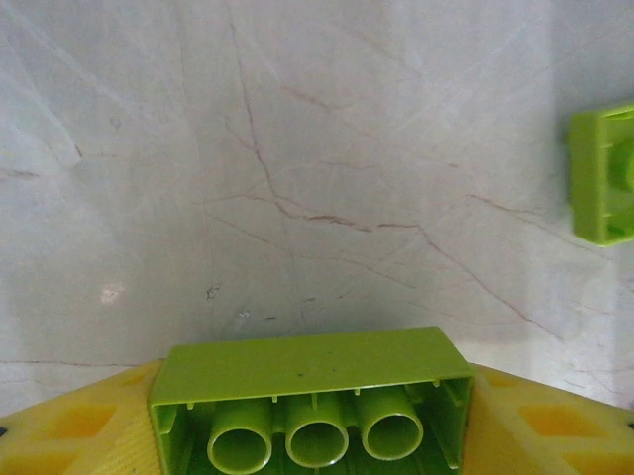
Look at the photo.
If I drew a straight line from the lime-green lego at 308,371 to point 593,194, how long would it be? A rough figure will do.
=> about 78 millimetres
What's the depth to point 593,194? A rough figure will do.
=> about 91 millimetres
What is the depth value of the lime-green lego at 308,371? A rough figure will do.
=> about 82 millimetres
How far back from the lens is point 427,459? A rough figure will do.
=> about 89 millimetres
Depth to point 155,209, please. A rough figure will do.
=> about 92 millimetres
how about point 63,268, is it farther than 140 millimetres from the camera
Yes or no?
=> no
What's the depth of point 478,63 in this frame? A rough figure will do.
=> about 91 millimetres
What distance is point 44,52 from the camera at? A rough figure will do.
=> about 81 millimetres
